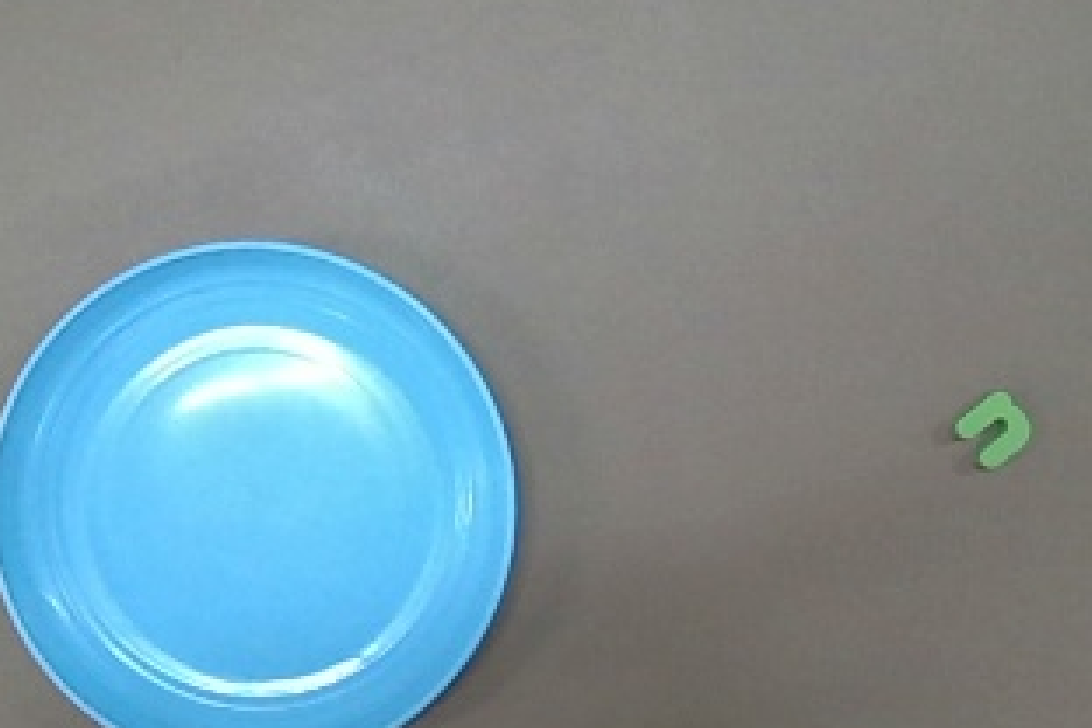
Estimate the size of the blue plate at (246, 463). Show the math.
Real size ~ 19.8 cm
Edge pixels: (65, 692), (436, 320)
Apparent size = sqrt((436 - 65)**2 + (692 - 320)**2) = 525 px
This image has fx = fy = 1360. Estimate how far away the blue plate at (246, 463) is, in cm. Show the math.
Depth = focal length * real size / apparent size = 1360 * 19.8 / 525 = 51.3 cm
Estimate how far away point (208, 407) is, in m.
0.521
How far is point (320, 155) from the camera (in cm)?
52.4
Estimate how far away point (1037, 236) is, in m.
0.513
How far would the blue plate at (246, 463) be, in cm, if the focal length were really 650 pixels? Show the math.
Depth = focal length * real size / apparent size = 650 * 19.8 / 525 = 24.5 cm
